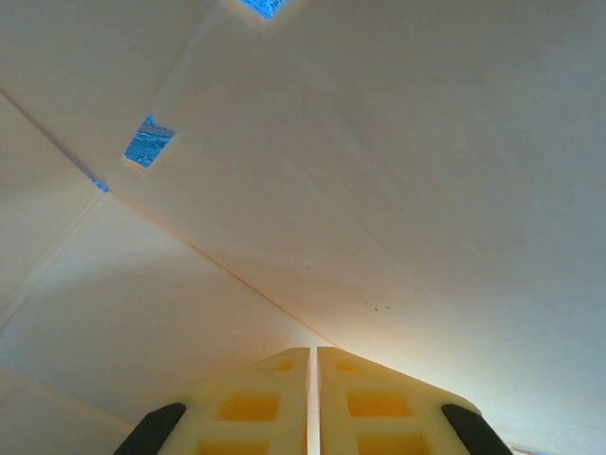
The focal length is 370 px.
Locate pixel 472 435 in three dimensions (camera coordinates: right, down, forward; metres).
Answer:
(0.025, 0.031, 0.055)

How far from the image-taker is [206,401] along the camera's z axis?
0.214ft

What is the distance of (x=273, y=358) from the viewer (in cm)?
8.3

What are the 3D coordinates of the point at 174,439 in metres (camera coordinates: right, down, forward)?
(-0.020, 0.031, 0.055)

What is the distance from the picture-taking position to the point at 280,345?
4.54 inches

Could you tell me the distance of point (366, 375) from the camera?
0.243 ft

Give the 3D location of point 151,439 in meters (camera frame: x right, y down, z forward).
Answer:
(-0.023, 0.031, 0.055)

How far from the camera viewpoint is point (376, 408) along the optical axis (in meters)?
0.07

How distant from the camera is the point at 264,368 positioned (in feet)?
0.26

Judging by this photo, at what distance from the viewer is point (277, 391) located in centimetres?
6.9

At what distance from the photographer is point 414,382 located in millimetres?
71

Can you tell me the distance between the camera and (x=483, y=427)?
0.188 ft
